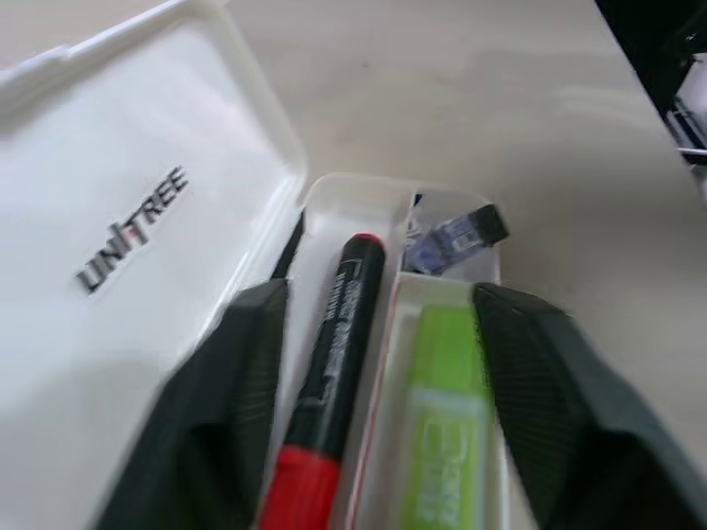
- depth of pixel column 127, row 248
A: 0.124m
B: 0.180m
- A: 0.124m
- distance from camera to pixel column 145, row 64?
A: 0.266m
B: 0.138m
- B: 0.138m
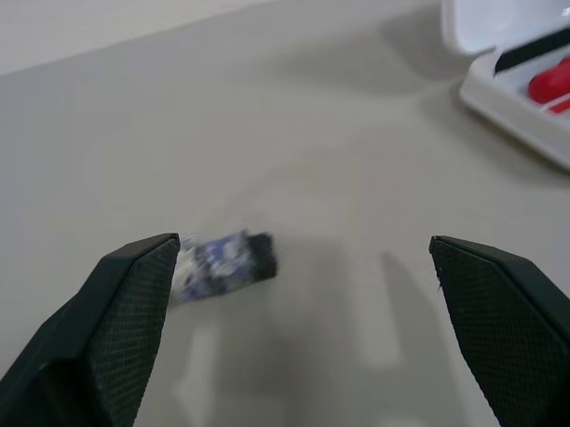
- depth of pixel column 340, row 249
A: 0.154m
B: 0.047m
C: 0.085m
- A: 0.154m
- distance from camera to pixel column 383, row 303?
A: 0.087m
B: 0.136m
C: 0.055m
- B: 0.136m
